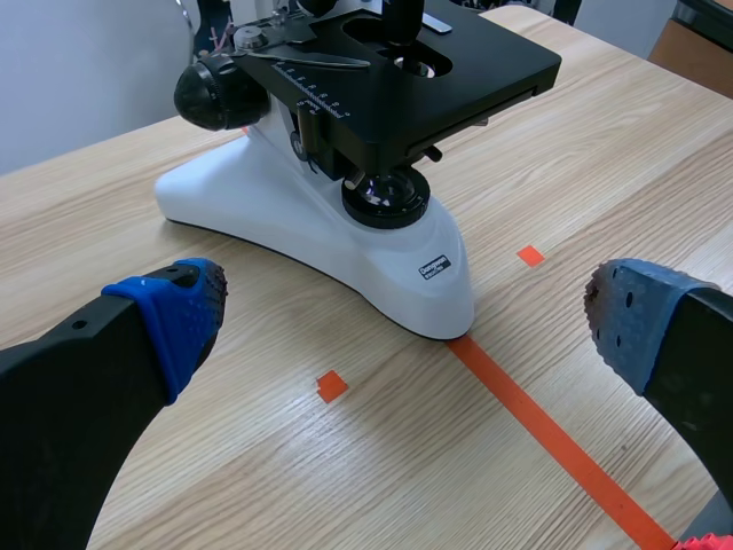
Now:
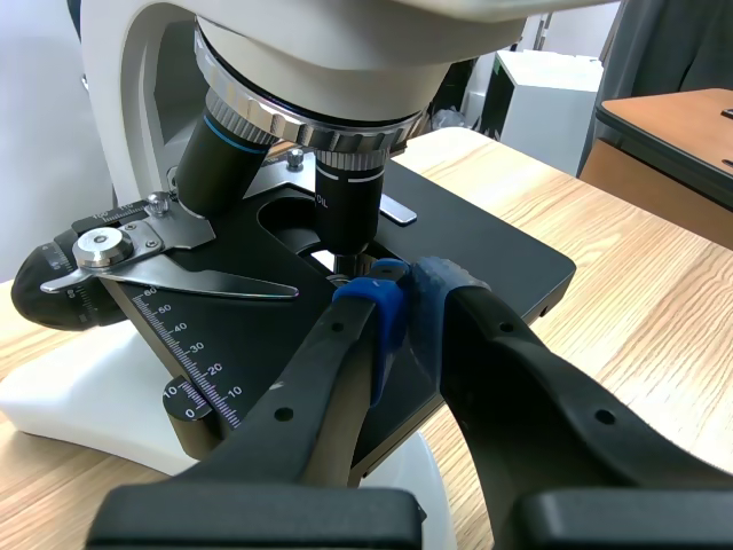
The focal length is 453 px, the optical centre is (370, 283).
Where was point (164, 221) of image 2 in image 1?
[282, 29]
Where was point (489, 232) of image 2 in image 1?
[504, 38]
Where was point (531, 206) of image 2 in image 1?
[578, 78]
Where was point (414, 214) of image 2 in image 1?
[449, 27]
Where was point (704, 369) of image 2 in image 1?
[710, 211]
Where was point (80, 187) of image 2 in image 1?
[160, 81]
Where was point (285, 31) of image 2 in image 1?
out of view
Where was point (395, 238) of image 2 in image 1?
[435, 42]
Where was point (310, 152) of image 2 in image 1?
out of view
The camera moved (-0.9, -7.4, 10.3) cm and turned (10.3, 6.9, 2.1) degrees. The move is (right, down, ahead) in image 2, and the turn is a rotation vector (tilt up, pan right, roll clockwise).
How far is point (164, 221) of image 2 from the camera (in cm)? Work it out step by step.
Match in image 1: (282, 29)
Lens distortion: small
Corrected for the turn = (282, 29) rotated by (-10.3, -6.9, -2.1) degrees = (226, 125)
Parallax in y = 125 - 221 = -96 px
Pixels from centre = 125 - 283 = -158 px
Depth = (focal length × move down - pixels from centre × move ahead) / parallax = (453 × (-7.4) - (-158) × 10.3) / (-96) = (-3352.2 - (-1627.4)) / (-96) = -1724.8 / (-96) = 18.0 cm
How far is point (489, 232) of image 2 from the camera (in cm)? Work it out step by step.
Match in image 1: (504, 38)
Lens distortion: small
Corrected for the turn = (504, 38) rotated by (-10.3, -6.9, -2.1) degrees = (432, 136)
Parallax in y = 136 - 232 = -96 px
Pixels from centre = 136 - 283 = -147 px
Depth = (focal length × move down - pixels from centre × move ahead) / parallax = (453 × (-7.4) - (-147) × 10.3) / (-96) = (-3352.2 - (-1514.1)) / (-96) = -1838.1 / (-96) = 19.1 cm
